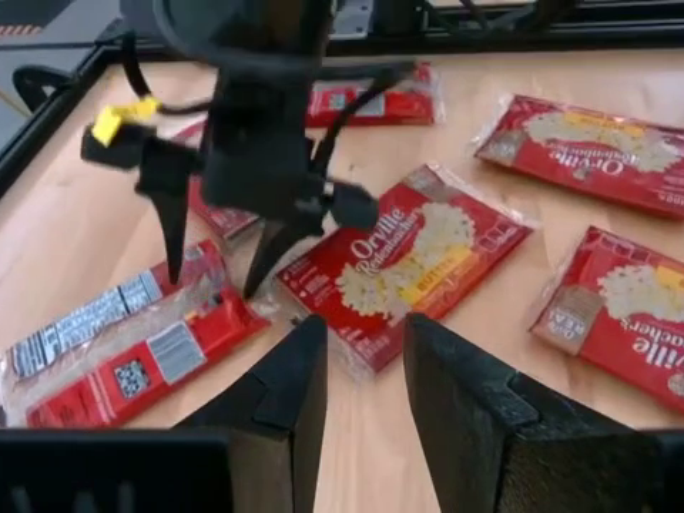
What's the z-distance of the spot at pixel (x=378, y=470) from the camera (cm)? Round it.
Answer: I'd estimate 25 centimeters.
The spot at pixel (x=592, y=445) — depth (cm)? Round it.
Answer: 4 centimeters, roughly.
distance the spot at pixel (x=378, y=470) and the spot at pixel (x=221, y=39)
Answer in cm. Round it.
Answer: Looks like 23 centimeters.
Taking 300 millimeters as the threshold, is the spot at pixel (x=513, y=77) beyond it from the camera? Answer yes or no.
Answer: Yes
